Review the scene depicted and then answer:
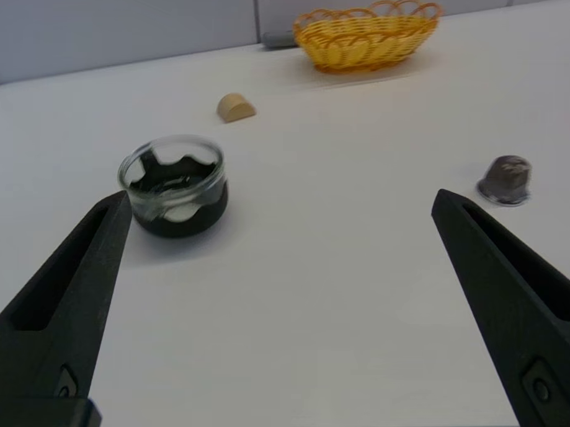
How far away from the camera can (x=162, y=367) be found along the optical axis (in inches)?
8.68

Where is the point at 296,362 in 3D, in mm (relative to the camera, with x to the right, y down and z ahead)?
(6, 83, 221)

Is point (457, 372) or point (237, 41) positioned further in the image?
point (237, 41)

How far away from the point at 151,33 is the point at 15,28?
18.1cm

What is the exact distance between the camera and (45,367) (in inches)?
2.47

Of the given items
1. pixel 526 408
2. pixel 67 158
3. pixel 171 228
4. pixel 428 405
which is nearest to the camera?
pixel 526 408

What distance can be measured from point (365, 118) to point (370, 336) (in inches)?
9.94

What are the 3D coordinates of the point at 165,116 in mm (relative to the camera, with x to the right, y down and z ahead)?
(-136, -110, 449)

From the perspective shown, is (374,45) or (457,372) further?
(374,45)

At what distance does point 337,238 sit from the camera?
29.1cm

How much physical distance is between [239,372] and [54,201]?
0.24 meters

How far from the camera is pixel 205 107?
459mm

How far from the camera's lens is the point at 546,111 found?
409 mm

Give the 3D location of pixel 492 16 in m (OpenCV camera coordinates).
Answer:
(0.312, -0.298, 0.628)

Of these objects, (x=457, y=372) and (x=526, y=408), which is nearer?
(x=526, y=408)

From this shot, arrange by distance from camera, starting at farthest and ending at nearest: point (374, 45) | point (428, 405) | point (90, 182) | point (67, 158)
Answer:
1. point (374, 45)
2. point (67, 158)
3. point (90, 182)
4. point (428, 405)

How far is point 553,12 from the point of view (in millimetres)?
624

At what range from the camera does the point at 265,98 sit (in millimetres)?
466

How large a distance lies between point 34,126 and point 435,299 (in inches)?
18.18

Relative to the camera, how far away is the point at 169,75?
1.773 ft

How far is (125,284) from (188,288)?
0.04m

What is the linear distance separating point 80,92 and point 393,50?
15.82 inches

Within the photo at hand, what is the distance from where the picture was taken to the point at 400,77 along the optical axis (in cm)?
48.7
